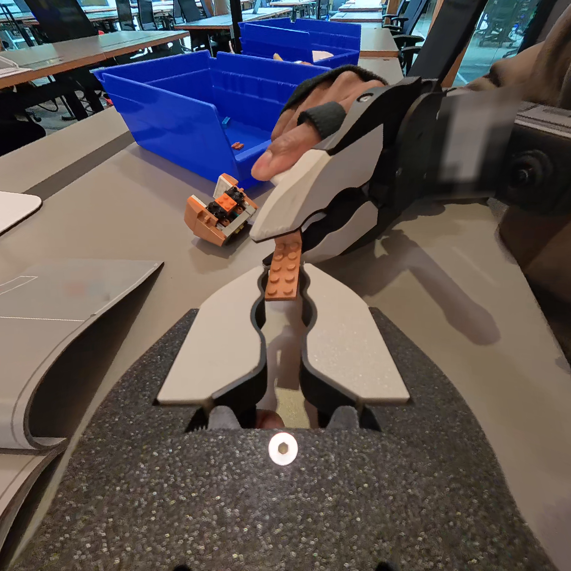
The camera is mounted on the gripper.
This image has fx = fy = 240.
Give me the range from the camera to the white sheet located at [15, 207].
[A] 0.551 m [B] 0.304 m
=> B
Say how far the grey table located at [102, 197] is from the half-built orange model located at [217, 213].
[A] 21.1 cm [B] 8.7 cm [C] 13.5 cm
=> A
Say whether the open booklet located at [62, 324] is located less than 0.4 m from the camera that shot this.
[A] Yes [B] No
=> A
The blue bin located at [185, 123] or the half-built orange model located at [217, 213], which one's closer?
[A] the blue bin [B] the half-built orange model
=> B
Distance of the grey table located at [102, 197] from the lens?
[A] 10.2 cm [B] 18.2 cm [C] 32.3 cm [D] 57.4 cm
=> C
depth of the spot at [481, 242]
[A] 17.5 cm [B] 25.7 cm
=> B
